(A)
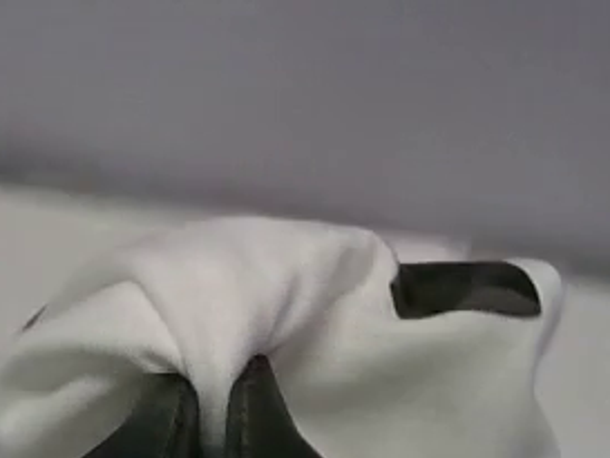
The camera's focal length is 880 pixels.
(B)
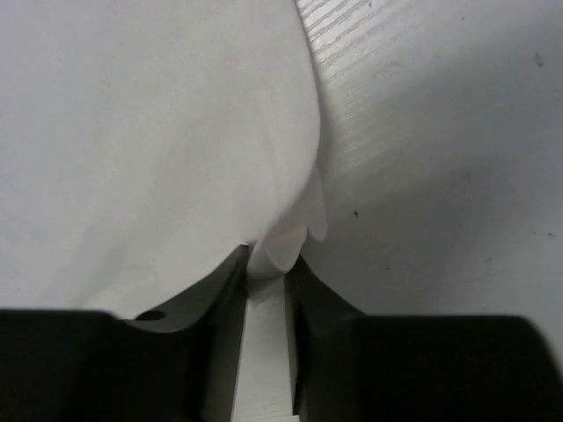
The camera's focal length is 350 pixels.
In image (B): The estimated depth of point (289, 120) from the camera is 0.125 m.
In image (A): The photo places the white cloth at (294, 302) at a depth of 0.157 m.
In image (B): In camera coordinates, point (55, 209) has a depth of 0.169 m.
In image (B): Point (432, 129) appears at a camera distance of 0.118 m.
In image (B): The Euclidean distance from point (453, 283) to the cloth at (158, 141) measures 0.131 m.
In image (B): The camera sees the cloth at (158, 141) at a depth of 0.140 m.
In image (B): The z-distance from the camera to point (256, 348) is 0.172 m.
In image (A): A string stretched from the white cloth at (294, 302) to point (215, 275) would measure 0.016 m.
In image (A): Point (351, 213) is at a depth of 0.709 m.
